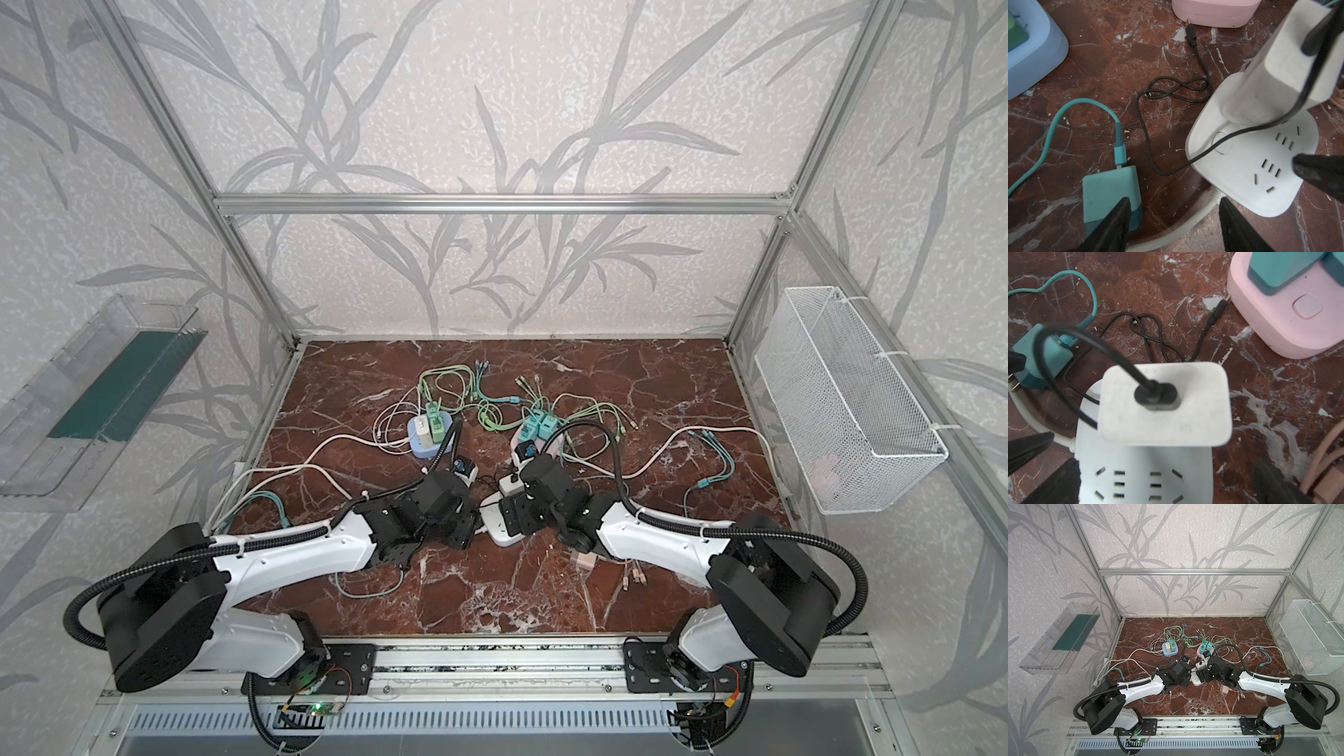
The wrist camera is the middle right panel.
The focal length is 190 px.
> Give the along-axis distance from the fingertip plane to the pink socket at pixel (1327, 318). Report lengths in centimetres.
6.5 centimeters
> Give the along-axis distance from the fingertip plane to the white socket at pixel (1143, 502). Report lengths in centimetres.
1.1 centimeters
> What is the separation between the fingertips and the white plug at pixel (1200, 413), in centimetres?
3.7 centimeters
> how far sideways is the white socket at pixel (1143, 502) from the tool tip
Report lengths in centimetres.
1.2 centimeters to the left
